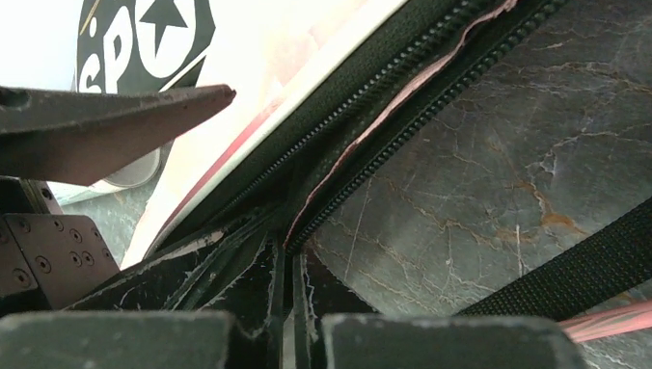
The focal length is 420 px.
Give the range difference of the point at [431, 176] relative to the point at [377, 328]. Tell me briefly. Close to 15.2 centimetres.
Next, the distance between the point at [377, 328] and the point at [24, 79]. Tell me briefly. Looks like 79.1 centimetres.
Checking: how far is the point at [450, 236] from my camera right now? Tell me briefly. Estimated at 17.8 centimetres.
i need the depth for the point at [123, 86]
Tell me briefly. Around 37.6 centimetres.
